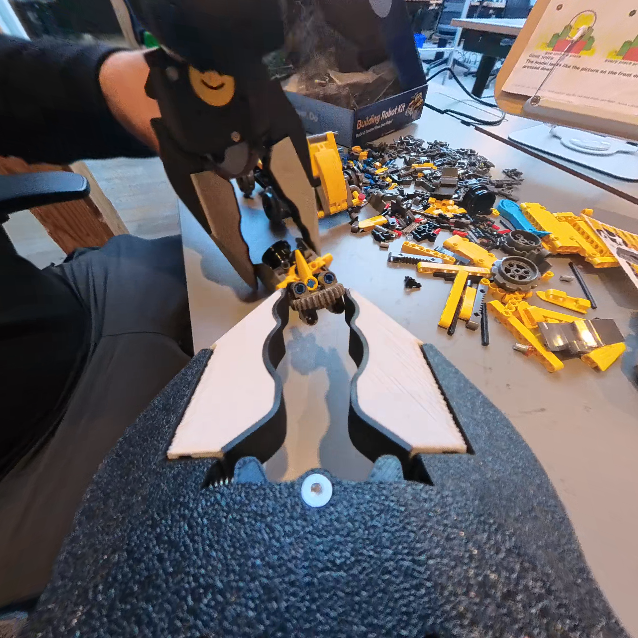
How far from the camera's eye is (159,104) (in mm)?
158

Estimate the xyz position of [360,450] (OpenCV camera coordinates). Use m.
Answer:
(0.012, 0.038, 0.077)

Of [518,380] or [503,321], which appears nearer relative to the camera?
[518,380]

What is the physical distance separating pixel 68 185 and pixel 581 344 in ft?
2.110

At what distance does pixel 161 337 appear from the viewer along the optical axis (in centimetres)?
34.0

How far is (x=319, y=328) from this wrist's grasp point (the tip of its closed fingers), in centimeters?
7.5

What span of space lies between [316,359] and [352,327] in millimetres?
103

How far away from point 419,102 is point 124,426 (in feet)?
2.327

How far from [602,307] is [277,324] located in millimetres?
307

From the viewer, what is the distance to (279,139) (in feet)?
0.648

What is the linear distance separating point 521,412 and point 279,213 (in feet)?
0.939

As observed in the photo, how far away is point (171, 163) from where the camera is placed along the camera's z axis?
0.175 m

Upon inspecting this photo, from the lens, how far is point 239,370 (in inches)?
3.31

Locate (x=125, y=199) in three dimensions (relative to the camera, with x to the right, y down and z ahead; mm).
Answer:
(-1204, -744, 1667)

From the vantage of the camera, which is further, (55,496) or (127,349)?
(127,349)

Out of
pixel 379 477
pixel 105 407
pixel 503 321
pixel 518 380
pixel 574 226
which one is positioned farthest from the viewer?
pixel 574 226

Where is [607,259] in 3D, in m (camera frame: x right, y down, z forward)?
(0.279, -0.058, 0.259)

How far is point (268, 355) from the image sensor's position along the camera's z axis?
0.091 metres

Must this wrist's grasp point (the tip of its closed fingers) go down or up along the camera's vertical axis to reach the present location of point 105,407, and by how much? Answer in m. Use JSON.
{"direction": "down", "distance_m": 0.101}

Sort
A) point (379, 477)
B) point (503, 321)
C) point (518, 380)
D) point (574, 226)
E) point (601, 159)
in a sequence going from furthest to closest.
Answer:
point (601, 159), point (574, 226), point (503, 321), point (518, 380), point (379, 477)

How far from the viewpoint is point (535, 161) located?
1.470 feet

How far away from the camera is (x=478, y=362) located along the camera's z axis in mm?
206

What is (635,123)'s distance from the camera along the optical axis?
35.1 cm

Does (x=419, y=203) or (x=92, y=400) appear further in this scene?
(x=419, y=203)

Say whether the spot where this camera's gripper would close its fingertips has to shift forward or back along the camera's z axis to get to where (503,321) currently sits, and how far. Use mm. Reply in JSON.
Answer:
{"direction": "forward", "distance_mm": 75}

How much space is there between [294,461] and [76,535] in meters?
0.125

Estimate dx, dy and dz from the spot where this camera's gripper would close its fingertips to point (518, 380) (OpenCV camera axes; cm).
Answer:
(14.7, 5.9, 4.4)
